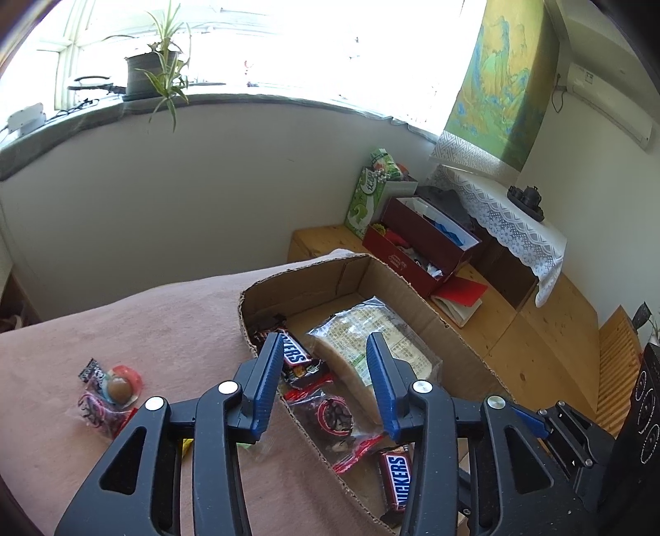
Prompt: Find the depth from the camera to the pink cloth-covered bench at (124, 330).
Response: Around 20.4cm

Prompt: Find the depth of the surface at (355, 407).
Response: Around 20.3cm

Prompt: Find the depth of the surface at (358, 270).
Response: Around 29.6cm

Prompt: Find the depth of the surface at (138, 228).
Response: Around 51.1cm

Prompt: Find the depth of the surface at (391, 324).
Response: Around 23.4cm

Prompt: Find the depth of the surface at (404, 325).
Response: Around 23.3cm

